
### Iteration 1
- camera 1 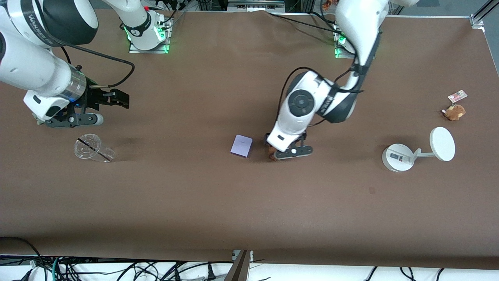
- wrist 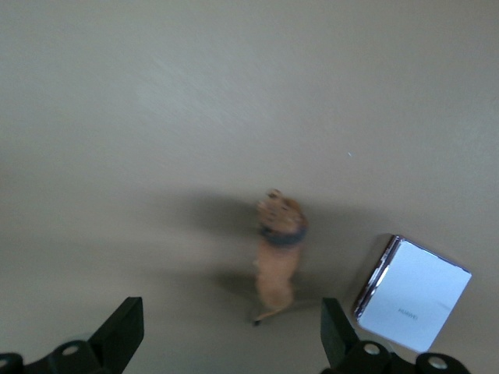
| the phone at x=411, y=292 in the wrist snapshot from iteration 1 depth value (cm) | 25.9 |
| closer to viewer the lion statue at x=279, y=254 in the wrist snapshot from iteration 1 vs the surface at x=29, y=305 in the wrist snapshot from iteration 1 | lion statue at x=279, y=254 in the wrist snapshot from iteration 1 |

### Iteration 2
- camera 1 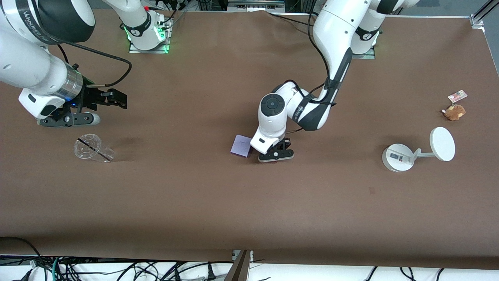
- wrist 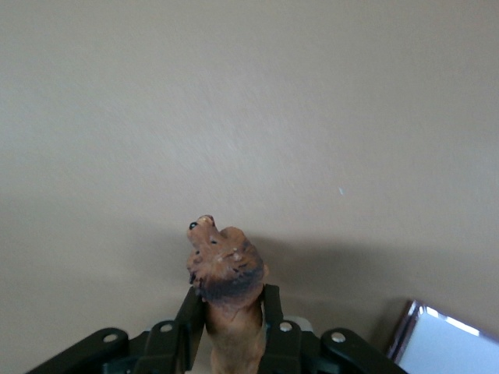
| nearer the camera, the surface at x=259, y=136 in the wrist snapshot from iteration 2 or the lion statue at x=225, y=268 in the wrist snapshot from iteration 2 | lion statue at x=225, y=268 in the wrist snapshot from iteration 2 |
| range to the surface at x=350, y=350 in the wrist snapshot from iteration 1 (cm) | 10.6 |
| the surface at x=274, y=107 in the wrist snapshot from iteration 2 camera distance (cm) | 20.0 |
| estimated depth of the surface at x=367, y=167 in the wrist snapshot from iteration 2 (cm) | 19.6 |
